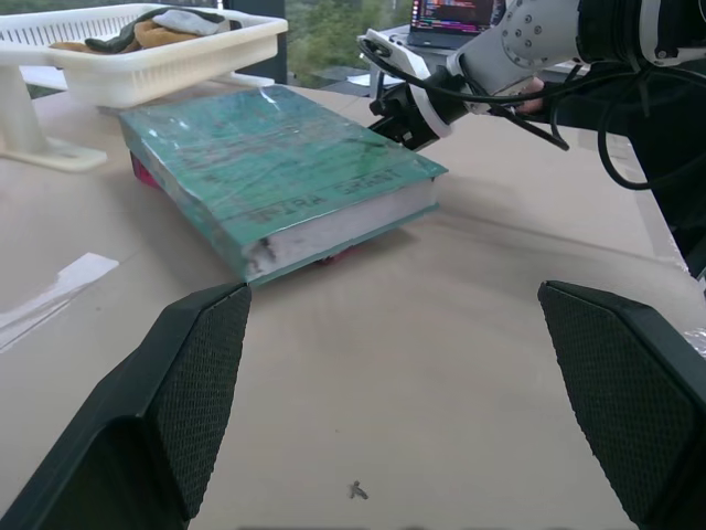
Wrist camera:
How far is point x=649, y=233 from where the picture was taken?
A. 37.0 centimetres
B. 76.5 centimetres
A.
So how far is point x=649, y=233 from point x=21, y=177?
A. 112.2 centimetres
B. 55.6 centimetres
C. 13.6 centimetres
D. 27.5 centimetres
B.
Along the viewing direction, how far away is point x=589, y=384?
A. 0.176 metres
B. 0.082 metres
B.
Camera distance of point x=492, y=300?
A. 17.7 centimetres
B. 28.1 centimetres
B.
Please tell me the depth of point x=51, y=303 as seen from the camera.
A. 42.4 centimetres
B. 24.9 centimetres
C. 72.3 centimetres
B.
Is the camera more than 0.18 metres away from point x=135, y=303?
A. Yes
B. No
A.
